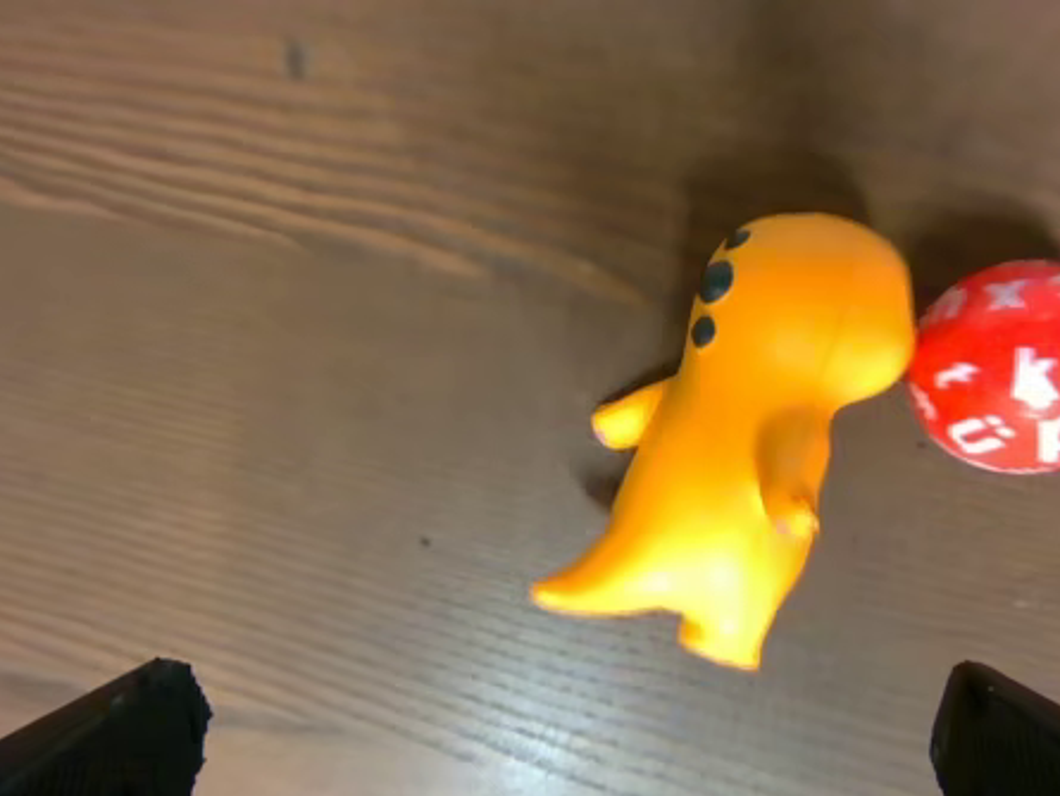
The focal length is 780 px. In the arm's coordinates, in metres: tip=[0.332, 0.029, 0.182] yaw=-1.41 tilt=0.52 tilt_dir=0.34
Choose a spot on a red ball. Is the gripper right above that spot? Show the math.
Red ball: at (1027, 372)
Spot straight below the gripper: (598, 572)
Gap right in the picture ≈ 0.119 m
Gap up in the picture ≈ 0.057 m
Picture right, in the arm's axes = (cos(yaw), sin(yaw)) = (cos(-1.41), sin(-1.41)) = (0.160, -0.987)
Picture up, in the arm's axes = (-sin(yaw), cos(yaw)) = (0.987, 0.160)
Move = gap right · picture right + gap up · picture up = 0.119 · (0.160, -0.987) + 0.057 · (0.987, 0.160) = (0.075, -0.108) m
Goal = tip + move = (0.332, 0.029) + (0.075, -0.108) = (0.407, -0.079) m
Length of the move = √(0.075² + (-0.108)²) = 0.131 m
Lined up (within 0.02 m)? 0.131 ≥ 0.02, so no
